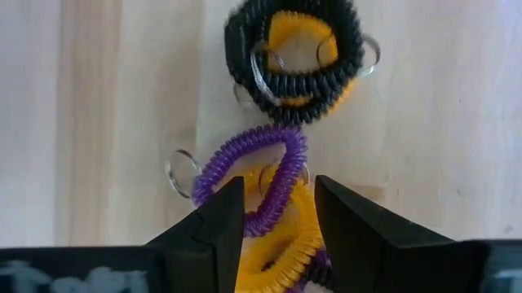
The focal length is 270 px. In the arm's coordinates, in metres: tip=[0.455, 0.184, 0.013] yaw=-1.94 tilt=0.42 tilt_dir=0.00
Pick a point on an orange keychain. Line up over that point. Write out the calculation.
Orange keychain: pixel (280, 239)
Spot straight below the gripper: (285, 190)
Gap right in the picture ≈ -0.002 m
Gap up in the picture ≈ -0.021 m
Picture right, in the arm's axes = (cos(yaw), sin(yaw)) = (cos(-1.94), sin(-1.94)) = (-0.361, -0.933)
Picture up, in the arm's axes = (-sin(yaw), cos(yaw)) = (0.933, -0.361)
Move = gap right × picture right + gap up × picture up = -0.002 × (-0.361, -0.933) + (-0.021) × (0.933, -0.361) = (-0.019, 0.009) m
New position = tip + move = (0.455, 0.184) + (-0.019, 0.009) = (0.436, 0.193) m
Distance to move = √((-0.019)² + 0.009²) = 0.021 m
Lined up to begin with (within 0.02 m)? 0.021 ≥ 0.02, so no
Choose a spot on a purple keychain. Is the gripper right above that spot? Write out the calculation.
Purple keychain: pixel (261, 176)
Spot straight below the gripper: (285, 190)
Gap right in the picture ≈ -0.012 m
Gap up in the picture ≈ 0.005 m
Picture right, in the arm's axes = (cos(yaw), sin(yaw)) = (cos(-1.94), sin(-1.94)) = (-0.361, -0.933)
Picture up, in the arm's axes = (-sin(yaw), cos(yaw)) = (0.933, -0.361)
Move = gap right × picture right + gap up × picture up = -0.012 × (-0.361, -0.933) + 0.005 × (0.933, -0.361) = (0.009, 0.009) m
New position = tip + move = (0.455, 0.184) + (0.009, 0.009) = (0.464, 0.193) m
Distance to move = √(0.009² + 0.009²) = 0.013 m
Lined up (within 0.02 m)? 0.013 < 0.02, so yes
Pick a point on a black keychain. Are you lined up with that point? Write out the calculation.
Black keychain: pixel (298, 77)
Spot straight below the gripper: (285, 190)
Gap right in the picture ≈ 0.005 m
Gap up in the picture ≈ 0.043 m
Picture right, in the arm's axes = (cos(yaw), sin(yaw)) = (cos(-1.94), sin(-1.94)) = (-0.361, -0.933)
Picture up, in the arm's axes = (-sin(yaw), cos(yaw)) = (0.933, -0.361)
Move = gap right × picture right + gap up × picture up = 0.005 × (-0.361, -0.933) + 0.043 × (0.933, -0.361) = (0.038, -0.020) m
New position = tip + move = (0.455, 0.184) + (0.038, -0.020) = (0.493, 0.164) m
Distance to move = √(0.038² + (-0.020)²) = 0.043 m
Lined up (within 0.02 m)? 0.043 ≥ 0.02, so no
